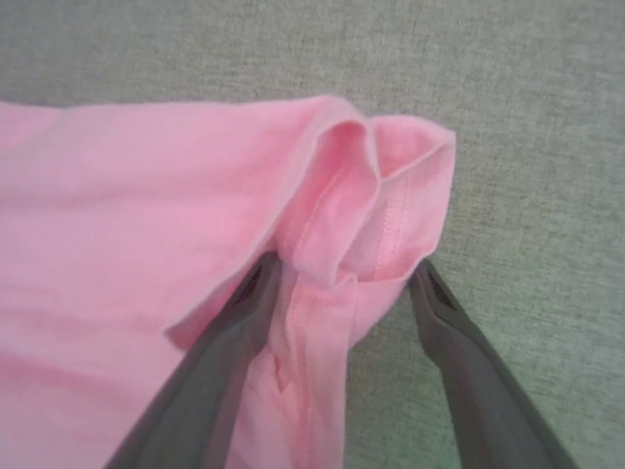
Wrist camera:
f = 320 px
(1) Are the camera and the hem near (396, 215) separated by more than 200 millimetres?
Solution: No.
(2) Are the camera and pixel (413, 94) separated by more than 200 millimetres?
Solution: No.
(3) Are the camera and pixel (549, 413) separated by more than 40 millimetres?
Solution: Yes.
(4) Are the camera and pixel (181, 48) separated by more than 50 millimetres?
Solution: Yes.
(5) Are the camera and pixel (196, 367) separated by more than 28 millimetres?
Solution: Yes.
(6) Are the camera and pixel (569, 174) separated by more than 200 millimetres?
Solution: No.
